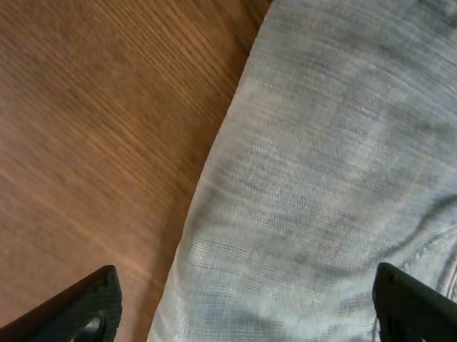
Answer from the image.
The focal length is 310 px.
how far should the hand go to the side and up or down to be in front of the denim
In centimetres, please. Right by 5.3 cm, then up by 2.2 cm
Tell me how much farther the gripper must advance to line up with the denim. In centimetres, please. 4.1 cm
